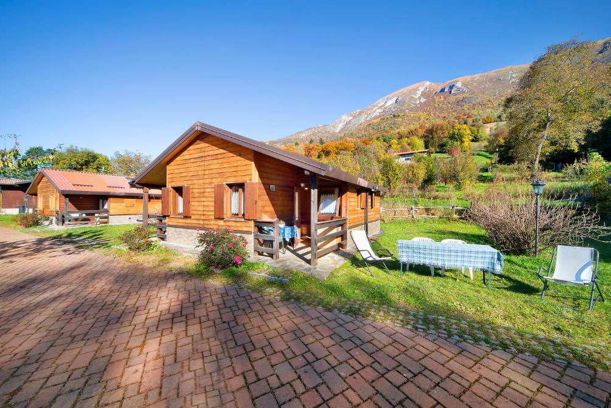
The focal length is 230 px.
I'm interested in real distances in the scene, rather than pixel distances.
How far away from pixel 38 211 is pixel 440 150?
53287 mm

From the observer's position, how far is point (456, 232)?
11592mm

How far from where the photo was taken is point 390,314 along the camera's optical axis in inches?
148

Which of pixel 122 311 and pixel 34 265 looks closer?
pixel 122 311

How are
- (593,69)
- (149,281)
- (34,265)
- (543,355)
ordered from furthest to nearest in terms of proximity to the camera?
(593,69) → (34,265) → (149,281) → (543,355)

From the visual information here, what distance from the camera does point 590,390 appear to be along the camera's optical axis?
89.0 inches

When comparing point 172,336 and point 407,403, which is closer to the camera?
point 407,403

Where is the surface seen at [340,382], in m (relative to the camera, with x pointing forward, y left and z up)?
(2.35, -0.36, -1.81)

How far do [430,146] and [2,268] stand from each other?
5146 cm

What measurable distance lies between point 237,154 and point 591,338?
8.06 m

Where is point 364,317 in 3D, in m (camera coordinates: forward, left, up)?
(3.66, -0.93, -1.79)

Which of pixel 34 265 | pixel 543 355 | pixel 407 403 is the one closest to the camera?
pixel 407 403

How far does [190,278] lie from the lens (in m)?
5.52

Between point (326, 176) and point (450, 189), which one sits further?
point (450, 189)

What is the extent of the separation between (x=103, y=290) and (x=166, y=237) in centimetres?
483

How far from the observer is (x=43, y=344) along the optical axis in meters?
3.01

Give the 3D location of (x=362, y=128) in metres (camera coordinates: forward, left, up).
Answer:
(68.78, -16.90, 22.53)

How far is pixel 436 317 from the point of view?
3.65m

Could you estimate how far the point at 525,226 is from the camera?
7.10 metres

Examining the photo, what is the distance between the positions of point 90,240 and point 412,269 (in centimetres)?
1342

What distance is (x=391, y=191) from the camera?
21.1 m

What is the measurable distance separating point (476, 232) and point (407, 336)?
1094 centimetres

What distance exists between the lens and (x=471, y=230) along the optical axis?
12.3 metres
